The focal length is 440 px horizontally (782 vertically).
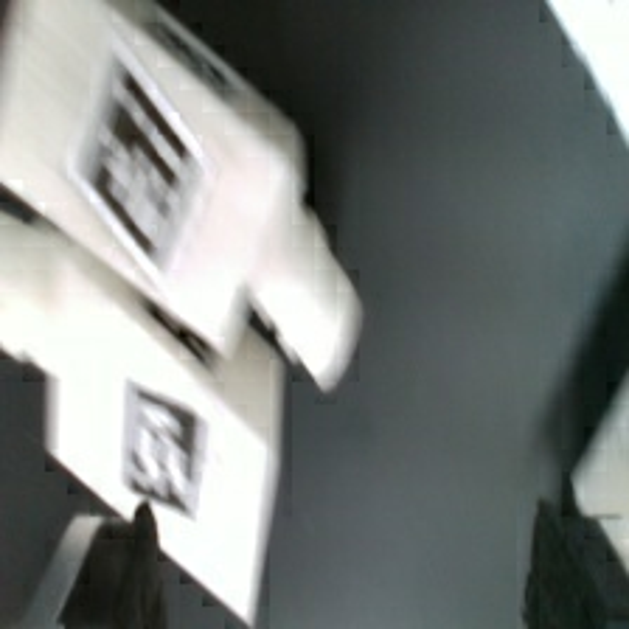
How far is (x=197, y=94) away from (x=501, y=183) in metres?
0.100

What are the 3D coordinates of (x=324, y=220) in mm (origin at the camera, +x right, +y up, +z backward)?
(2, 17, -151)

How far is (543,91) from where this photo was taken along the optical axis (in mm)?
143

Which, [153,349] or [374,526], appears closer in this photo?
[153,349]

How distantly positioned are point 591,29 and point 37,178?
16.2cm

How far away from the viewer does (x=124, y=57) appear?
107mm

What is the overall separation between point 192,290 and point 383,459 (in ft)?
0.282

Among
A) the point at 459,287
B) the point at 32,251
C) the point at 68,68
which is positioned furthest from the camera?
the point at 459,287

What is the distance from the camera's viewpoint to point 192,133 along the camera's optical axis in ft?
0.364

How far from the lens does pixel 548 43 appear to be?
0.140 meters

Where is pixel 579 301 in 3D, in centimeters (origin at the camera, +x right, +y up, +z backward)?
(9.3, 0.2, -15.8)

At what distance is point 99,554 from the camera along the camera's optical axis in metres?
0.074

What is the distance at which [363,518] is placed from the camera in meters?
0.176

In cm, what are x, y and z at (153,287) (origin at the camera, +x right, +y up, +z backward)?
(-4.4, 0.3, -11.9)

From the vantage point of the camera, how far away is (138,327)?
128mm

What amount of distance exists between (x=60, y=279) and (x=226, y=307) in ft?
0.162

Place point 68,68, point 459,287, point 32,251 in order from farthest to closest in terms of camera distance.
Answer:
point 459,287 > point 32,251 > point 68,68

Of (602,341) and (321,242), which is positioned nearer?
(321,242)

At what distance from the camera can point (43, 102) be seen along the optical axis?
108 millimetres

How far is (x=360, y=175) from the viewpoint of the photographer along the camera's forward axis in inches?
5.86

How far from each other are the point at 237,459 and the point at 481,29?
0.107 m

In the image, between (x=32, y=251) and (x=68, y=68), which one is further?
(x=32, y=251)
